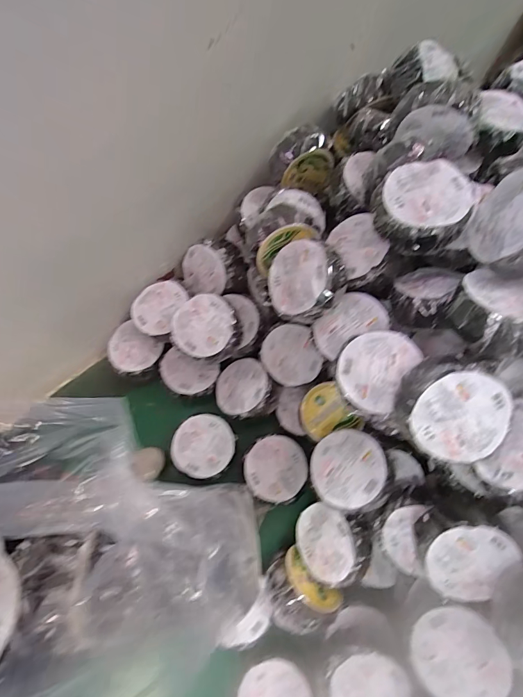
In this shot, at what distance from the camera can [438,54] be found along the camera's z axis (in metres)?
0.870

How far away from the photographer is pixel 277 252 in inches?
32.61

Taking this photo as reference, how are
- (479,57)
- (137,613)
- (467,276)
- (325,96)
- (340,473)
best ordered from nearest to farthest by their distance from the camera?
1. (137,613)
2. (467,276)
3. (340,473)
4. (325,96)
5. (479,57)

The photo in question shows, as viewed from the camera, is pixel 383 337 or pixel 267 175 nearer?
pixel 383 337

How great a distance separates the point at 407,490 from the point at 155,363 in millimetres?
720

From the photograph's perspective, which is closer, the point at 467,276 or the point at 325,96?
the point at 467,276

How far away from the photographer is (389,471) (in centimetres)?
77.6

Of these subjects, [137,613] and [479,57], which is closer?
[137,613]

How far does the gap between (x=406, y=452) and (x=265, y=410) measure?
360mm

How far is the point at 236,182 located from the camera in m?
0.974

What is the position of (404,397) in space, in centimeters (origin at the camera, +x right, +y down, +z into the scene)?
(24.7, 8.5, 63.5)

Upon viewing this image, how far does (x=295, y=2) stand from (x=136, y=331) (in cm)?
81.1

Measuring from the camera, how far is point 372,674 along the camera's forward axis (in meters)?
0.733

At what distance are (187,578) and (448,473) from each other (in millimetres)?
527

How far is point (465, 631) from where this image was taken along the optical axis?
26.35 inches

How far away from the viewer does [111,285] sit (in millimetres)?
963

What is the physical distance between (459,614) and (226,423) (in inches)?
24.70

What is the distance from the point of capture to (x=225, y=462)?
95.9 centimetres

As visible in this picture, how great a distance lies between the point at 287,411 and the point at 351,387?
1.044 ft

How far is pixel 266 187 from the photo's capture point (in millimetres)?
1012

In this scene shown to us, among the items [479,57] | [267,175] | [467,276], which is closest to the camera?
[467,276]

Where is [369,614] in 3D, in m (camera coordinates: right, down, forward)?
(0.240, 0.593, 0.817)

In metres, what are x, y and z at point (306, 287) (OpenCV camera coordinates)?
(0.094, -0.128, 0.764)
